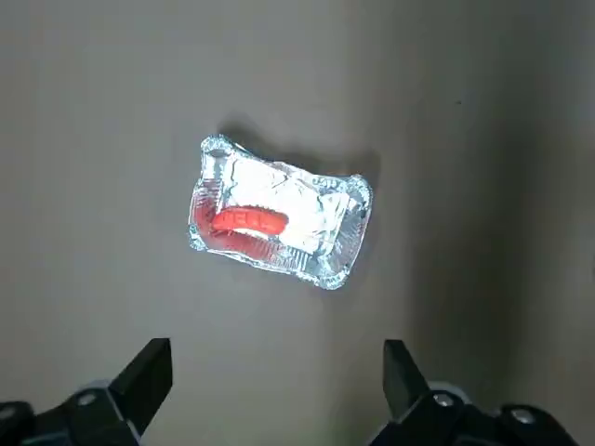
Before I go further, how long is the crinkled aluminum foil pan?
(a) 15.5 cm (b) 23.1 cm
b
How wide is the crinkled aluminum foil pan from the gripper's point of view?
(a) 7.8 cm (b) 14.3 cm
b
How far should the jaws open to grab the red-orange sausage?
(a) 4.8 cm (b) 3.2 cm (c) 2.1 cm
b
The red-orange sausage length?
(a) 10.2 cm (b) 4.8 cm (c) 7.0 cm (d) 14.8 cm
a
